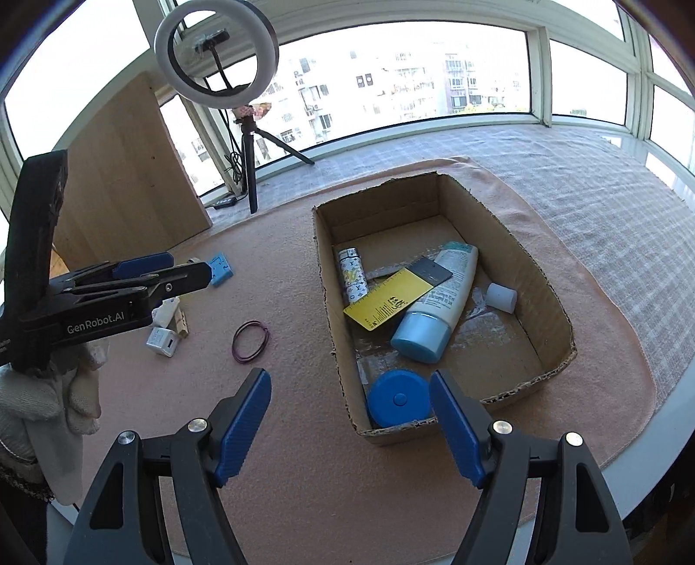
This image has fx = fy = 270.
Between the blue lid @ [421, 338] and the tripod, the greater distance from the camera belongs to the tripod.
The breadth of the blue lid @ [421, 338] is about 1.6 in.
The straight-line distance between the tripod @ [247, 122] and the blue lid @ [421, 338] is 19.9 in.
The cardboard box sits 7.9 in from the camera.
